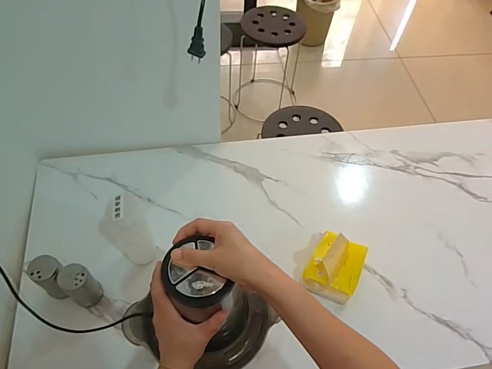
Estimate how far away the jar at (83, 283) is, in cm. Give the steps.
Edges: (62, 266), (96, 305)
Real span ≈ 9.2 cm
Span in the image = √((96 − 62)² + (305 − 266)²) = 52 px
Focal length ≈ 350 px
Depth = focal length × real span ÷ span in the image = 350 × 9.2 ÷ 52 = 61.9 cm
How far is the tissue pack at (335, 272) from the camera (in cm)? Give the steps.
Edges: (345, 236), (316, 294)
Real span ≈ 12.4 cm
Span in the image = √((345 − 316)² + (294 − 236)²) = 65 px
Depth = focal length × real span ÷ span in the image = 350 × 12.4 ÷ 65 = 66.8 cm
